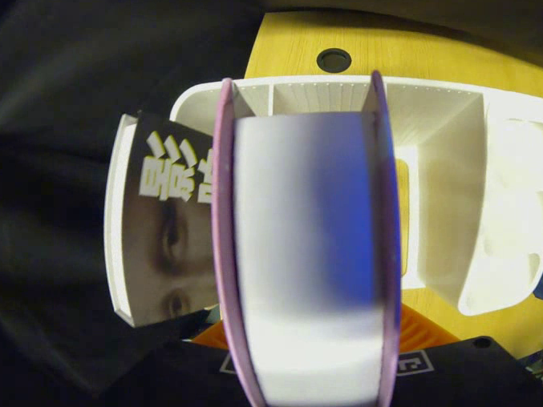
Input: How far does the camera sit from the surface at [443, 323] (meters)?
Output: 0.319 meters
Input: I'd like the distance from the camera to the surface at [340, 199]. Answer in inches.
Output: 2.8 inches
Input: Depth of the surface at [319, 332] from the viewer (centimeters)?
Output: 7.1 centimeters
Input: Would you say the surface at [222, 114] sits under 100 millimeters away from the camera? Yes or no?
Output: yes
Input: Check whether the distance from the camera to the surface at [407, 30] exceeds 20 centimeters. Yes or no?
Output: yes
